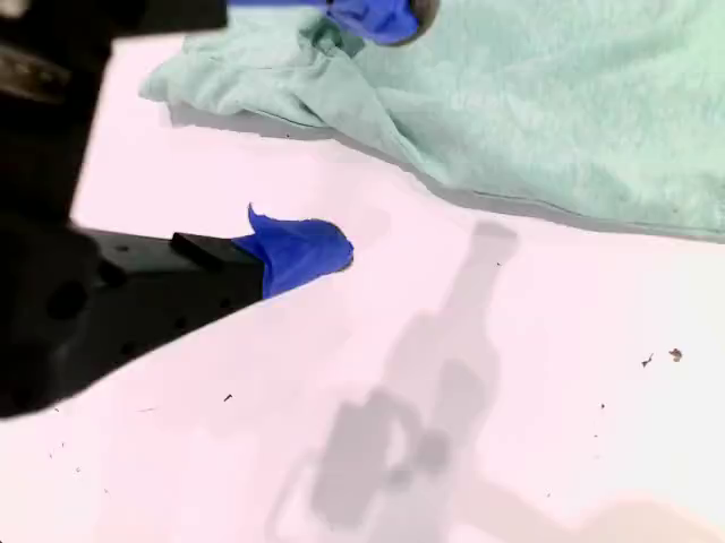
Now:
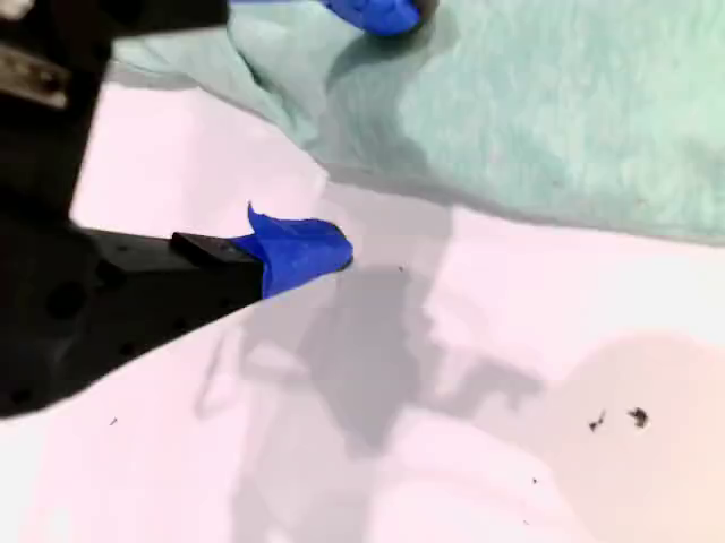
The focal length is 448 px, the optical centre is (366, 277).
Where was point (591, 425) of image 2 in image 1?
[643, 363]
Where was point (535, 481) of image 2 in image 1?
[603, 406]
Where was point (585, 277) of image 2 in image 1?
[633, 265]
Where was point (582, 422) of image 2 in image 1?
[636, 361]
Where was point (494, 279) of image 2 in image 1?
[566, 269]
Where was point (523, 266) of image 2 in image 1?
[588, 259]
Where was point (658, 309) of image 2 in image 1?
[686, 283]
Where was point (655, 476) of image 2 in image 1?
[689, 393]
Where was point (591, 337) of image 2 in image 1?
[640, 304]
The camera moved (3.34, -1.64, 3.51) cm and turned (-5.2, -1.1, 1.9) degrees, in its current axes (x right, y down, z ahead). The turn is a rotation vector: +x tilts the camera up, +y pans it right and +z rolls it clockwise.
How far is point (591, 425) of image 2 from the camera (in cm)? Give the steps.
Match in image 1: (643, 363)
Lens distortion: small
Without the rotation = (643, 363) rotated by (5.2, 1.1, -1.9) degrees = (654, 313)
Parallax in y = 313 - 425 = -112 px
Pixels from centre = 313 - 277 = 36 px
Depth = (focal length * move down - pixels from centre * move ahead) / parallax = (448 * (-1.64) - 36 * 3.51) / (-112) = (-734.72 - 126.36) / (-112) = -861.08 / (-112) = 7.7 cm
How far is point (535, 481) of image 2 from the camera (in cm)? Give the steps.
Match in image 1: (603, 406)
Lens distortion: small
Without the rotation = (603, 406) rotated by (5.2, 1.1, -1.9) degrees = (612, 356)
Parallax in y = 356 - 481 = -125 px
Pixels from centre = 356 - 277 = 79 px
Depth = (focal length * move down - pixels from centre * move ahead) / parallax = (448 * (-1.64) - 79 * 3.51) / (-125) = (-734.72 - 277.29) / (-125) = -1012.01 / (-125) = 8.1 cm
